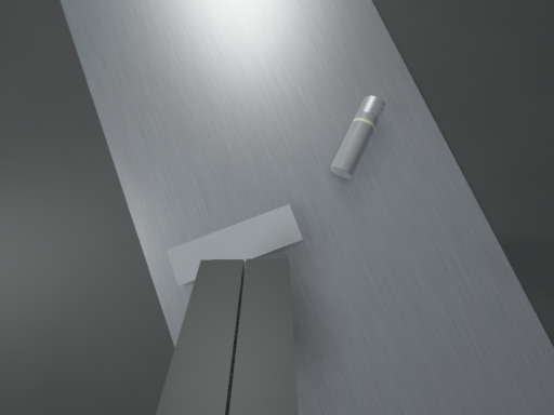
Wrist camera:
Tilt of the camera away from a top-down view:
8°
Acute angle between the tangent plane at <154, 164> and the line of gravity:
90°
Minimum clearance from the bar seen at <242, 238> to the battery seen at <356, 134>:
1.3 inches
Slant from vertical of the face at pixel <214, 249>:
90°
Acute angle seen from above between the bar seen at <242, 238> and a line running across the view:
20°
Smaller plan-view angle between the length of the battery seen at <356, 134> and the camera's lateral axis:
64°
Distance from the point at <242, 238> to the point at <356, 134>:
3.6 inches
